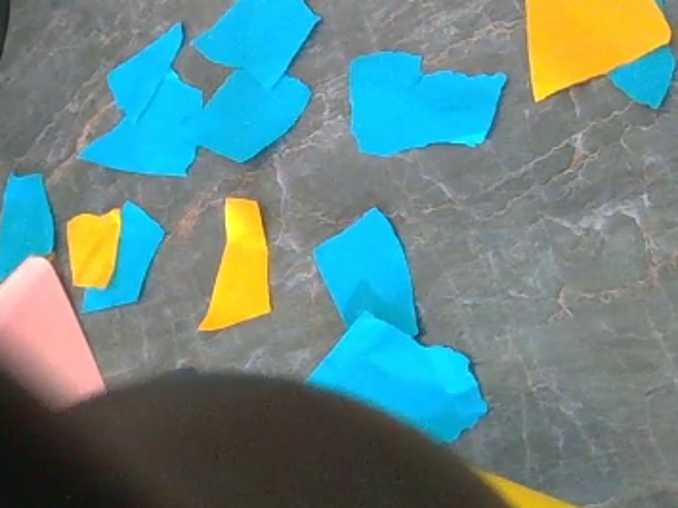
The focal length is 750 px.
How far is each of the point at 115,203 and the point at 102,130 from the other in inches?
2.03

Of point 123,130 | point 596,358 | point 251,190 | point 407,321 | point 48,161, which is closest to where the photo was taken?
point 596,358

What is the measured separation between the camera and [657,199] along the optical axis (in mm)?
271

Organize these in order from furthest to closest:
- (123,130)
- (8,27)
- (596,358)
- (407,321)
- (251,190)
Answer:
(8,27)
(123,130)
(251,190)
(407,321)
(596,358)

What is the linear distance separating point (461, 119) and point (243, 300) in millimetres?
131

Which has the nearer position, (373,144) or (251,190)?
(373,144)

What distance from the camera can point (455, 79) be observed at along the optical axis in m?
0.316

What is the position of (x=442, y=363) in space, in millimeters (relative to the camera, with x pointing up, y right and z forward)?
(-41, 38, 299)

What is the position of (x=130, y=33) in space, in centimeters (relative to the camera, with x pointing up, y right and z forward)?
(13.6, -12.8, 43.9)

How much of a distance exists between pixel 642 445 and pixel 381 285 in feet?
0.361

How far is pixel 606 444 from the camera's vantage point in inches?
10.56

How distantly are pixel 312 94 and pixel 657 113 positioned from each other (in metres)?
0.151

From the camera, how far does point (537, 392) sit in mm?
282

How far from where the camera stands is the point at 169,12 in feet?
1.388

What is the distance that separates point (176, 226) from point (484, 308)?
17.2cm

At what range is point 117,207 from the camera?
418mm

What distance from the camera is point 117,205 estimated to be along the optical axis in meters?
0.418

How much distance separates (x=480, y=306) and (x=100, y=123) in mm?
264

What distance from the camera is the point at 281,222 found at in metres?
0.354

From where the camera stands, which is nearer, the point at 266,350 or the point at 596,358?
the point at 596,358

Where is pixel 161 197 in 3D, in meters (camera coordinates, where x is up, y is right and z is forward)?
(0.031, -0.097, 0.399)

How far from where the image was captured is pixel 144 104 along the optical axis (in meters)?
0.419

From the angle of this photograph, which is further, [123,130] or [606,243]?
[123,130]
